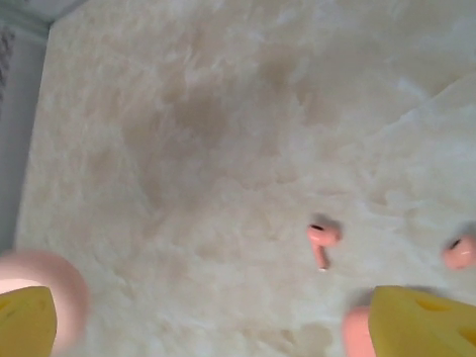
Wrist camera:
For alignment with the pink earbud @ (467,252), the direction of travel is right.
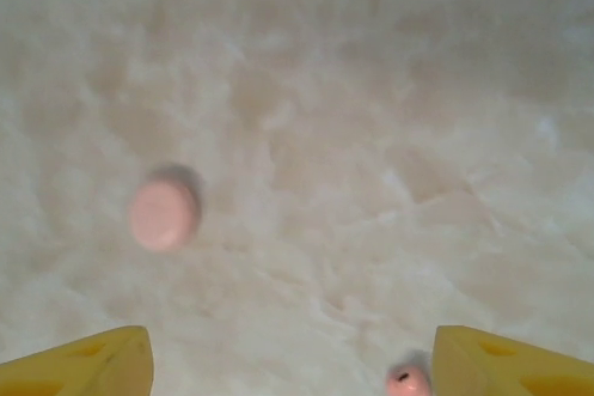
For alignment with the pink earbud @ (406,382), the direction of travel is right.
